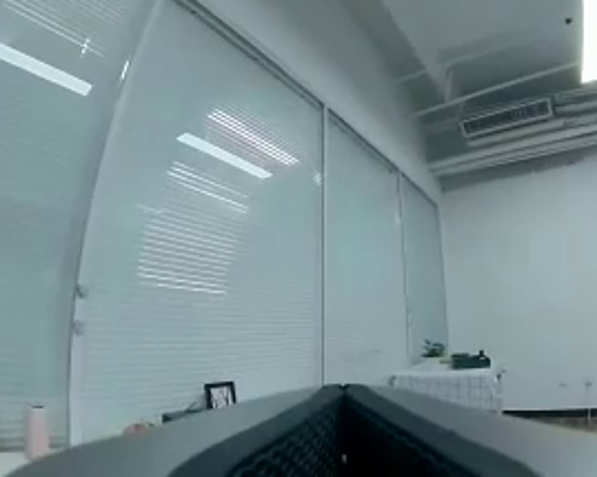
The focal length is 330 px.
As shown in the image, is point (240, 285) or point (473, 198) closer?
point (240, 285)

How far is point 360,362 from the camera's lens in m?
1.831

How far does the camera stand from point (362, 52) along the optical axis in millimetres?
2533

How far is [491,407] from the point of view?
1632 millimetres

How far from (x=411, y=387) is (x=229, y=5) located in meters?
2.405

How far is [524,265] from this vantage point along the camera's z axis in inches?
118.26

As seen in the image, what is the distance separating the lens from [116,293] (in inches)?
36.57

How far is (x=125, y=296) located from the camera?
3.114 feet

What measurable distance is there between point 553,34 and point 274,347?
3389 millimetres

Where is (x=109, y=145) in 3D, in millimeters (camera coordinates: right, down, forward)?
(-577, -275, 949)

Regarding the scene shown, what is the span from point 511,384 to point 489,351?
40.9 centimetres

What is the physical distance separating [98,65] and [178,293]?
77.4 cm

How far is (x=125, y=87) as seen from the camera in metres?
0.997

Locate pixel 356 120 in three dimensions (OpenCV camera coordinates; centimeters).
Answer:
(38.8, -82.1, 221.0)

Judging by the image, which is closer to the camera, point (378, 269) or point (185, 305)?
point (185, 305)

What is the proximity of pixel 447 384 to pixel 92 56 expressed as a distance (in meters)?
2.350

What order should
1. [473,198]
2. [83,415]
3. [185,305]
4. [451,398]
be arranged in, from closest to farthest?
1. [83,415]
2. [185,305]
3. [451,398]
4. [473,198]

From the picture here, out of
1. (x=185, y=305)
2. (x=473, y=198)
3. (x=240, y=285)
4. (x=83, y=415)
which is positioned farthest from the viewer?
(x=473, y=198)

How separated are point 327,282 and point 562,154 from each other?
3336 mm

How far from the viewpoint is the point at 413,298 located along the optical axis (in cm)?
259.3

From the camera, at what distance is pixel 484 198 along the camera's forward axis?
3447 millimetres

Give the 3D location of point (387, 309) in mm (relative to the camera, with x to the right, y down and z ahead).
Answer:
(595, 490, 2193)

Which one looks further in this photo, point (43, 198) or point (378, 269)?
point (378, 269)
